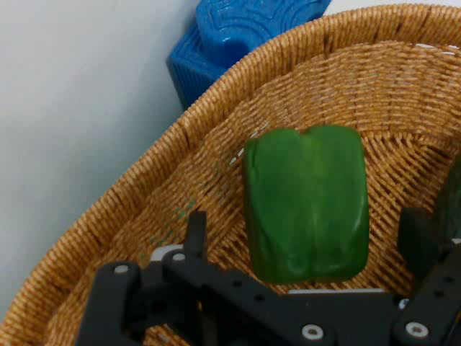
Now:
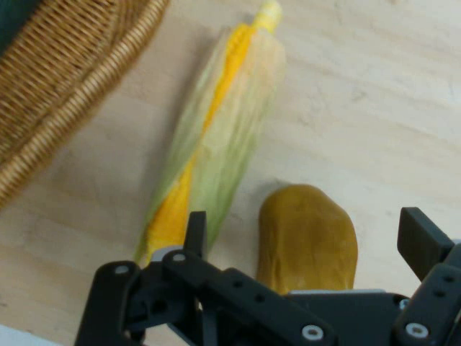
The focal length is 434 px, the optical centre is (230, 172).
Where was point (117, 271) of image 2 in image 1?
on the gripper
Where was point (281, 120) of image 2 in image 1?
out of view
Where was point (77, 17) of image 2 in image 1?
out of view
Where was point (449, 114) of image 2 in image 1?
out of view
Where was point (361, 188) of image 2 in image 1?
out of view
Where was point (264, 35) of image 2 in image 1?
out of view
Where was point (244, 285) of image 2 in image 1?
on the gripper
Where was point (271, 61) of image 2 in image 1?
out of view
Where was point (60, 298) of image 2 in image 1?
out of view
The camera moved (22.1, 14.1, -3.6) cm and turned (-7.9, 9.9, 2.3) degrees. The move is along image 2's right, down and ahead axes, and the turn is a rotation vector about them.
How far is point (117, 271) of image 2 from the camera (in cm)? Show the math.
Same point in image 1: it moves with the camera, so can't triangulate
Depth ≈ 12.8 cm
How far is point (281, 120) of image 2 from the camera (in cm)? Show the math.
Same point in image 1: out of view, so can't triangulate
Depth ≈ 31.1 cm
